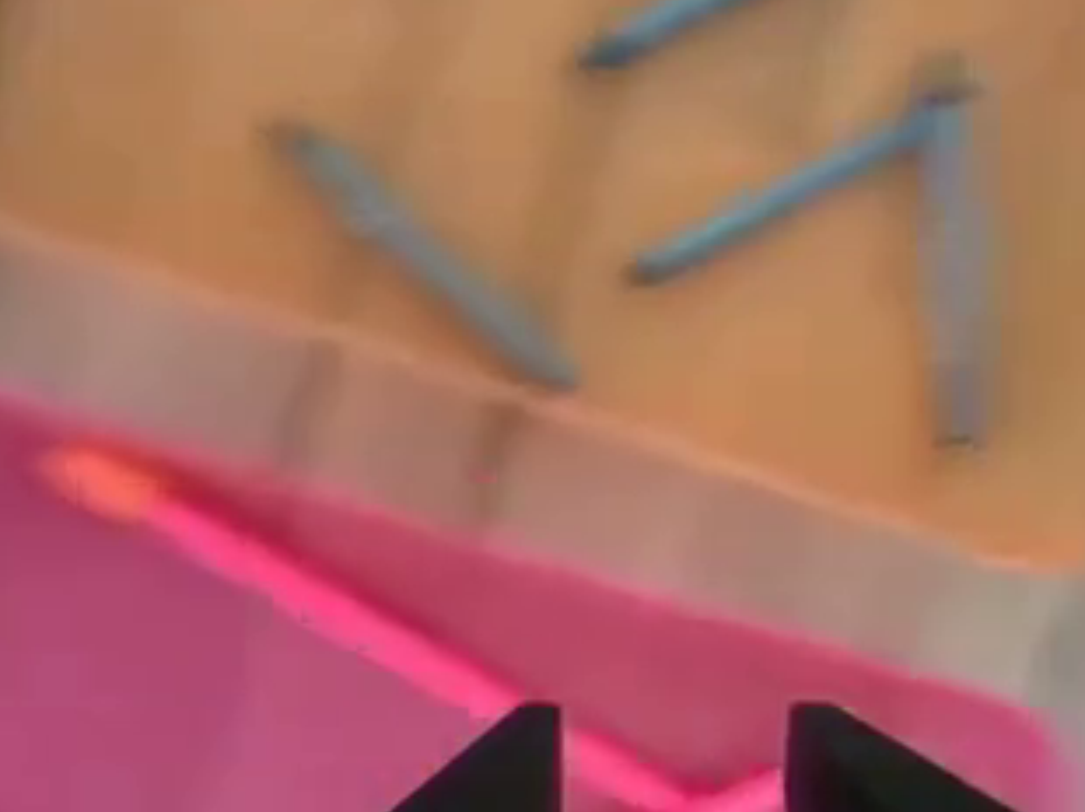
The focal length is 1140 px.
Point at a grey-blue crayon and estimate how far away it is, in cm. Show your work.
Pixel: (365, 204)
Endpoints: (280, 126), (570, 390)
Size in the image = √((570 - 280)² + (390 - 126)²) = 392 px
Actual size ≈ 8.6 cm
Distance from the camera = focal length × actual size / size in the image = 1140 × 8.6 / 392 = 25.0 cm
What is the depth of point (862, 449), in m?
0.261
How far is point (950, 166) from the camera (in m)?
0.258
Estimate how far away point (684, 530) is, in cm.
26.0
